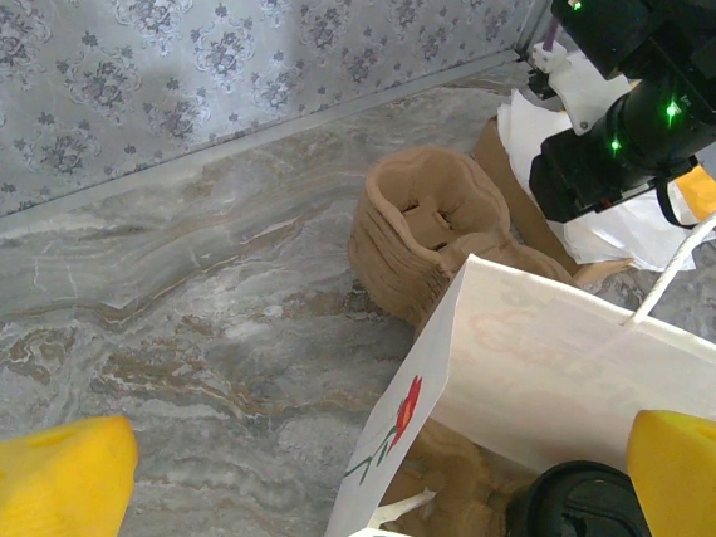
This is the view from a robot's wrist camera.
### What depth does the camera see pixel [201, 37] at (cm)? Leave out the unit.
46.2

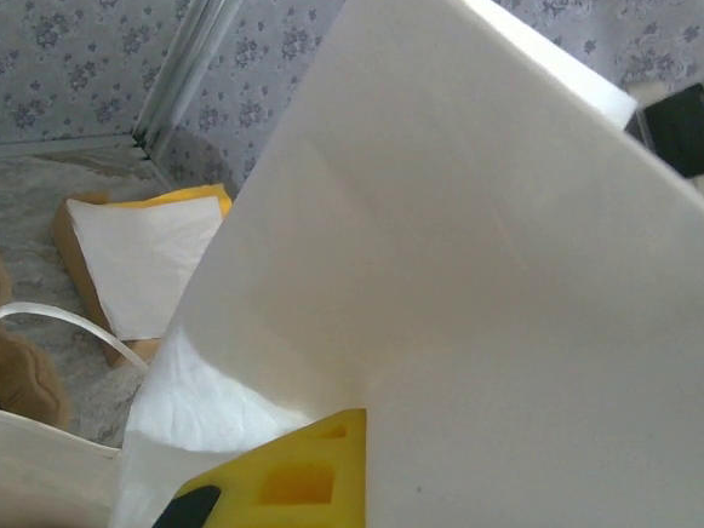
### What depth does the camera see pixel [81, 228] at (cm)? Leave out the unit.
55.1

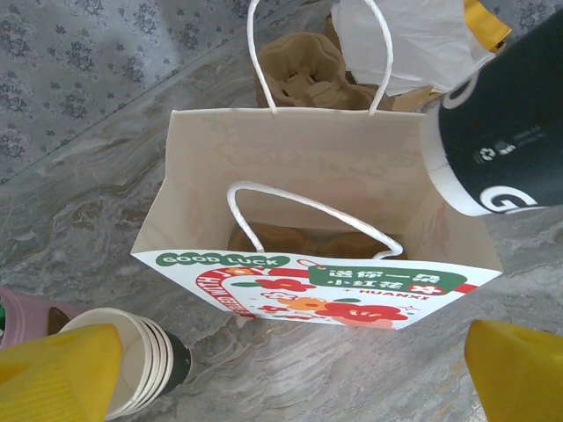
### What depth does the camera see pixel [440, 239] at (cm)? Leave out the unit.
26.6

